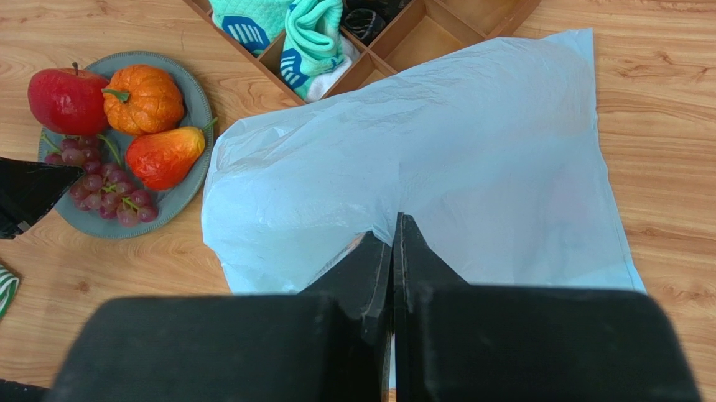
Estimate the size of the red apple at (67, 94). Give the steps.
Physical size ≈ 7.1 cm
Opposite edges: (67, 134), (68, 68)
Size in pixels = √((68 - 67)² + (134 - 68)²) = 66 px
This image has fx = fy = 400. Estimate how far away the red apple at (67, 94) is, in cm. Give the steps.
Distance from the camera = focal length × physical size / size in pixels = 400 × 7.1 / 66 = 43.0 cm
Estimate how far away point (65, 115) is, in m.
0.42
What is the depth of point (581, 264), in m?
0.36
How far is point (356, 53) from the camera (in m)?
0.42
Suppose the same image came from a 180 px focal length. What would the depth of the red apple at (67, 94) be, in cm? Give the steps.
Distance from the camera = focal length × physical size / size in pixels = 180 × 7.1 / 66 = 19.4 cm
